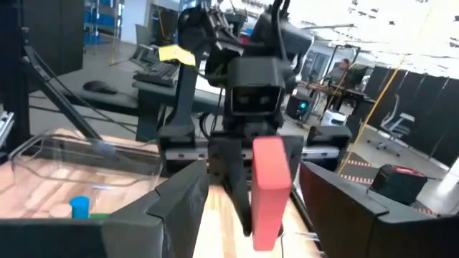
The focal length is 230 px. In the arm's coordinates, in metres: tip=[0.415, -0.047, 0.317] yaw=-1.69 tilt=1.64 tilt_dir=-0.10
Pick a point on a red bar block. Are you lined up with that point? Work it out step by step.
Red bar block: at (271, 180)
Spot straight below the gripper: (255, 171)
Gap right in the image ≈ 0.008 m
Gap up in the image ≈ -0.002 m
Image right, in the arm's axes = (cos(yaw), sin(yaw)) = (cos(-1.69), sin(-1.69)) = (-0.119, -0.993)
Image up, in the arm's axes = (-sin(yaw), cos(yaw)) = (0.993, -0.119)
Move = gap right * image right + gap up * image up = 0.008 * (-0.119, -0.993) + (-0.002) * (0.993, -0.119) = (-0.003, -0.008) m
New position = tip + move = (0.415, -0.047) + (-0.003, -0.008) = (0.412, -0.055) m
Length of the move = sqrt((-0.003)^2 + (-0.008)^2) = 0.009 m
Lined up (within 0.02 m)? 0.009 < 0.02, so yes
